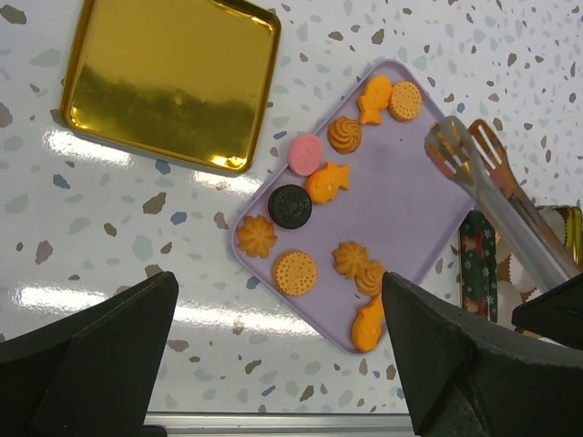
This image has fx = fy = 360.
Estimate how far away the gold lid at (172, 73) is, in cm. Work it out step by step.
Physical span: about 18.0 cm
Opposite edges: (70, 51), (267, 94)
Span in the image = sqrt((267 - 70)^2 + (94 - 51)^2) = 202 px
Depth = focal length * physical span / span in the image = 360 * 18.0 / 202 = 32.1 cm
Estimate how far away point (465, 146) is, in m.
0.300
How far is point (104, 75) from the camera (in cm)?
31.9
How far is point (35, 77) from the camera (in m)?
0.302
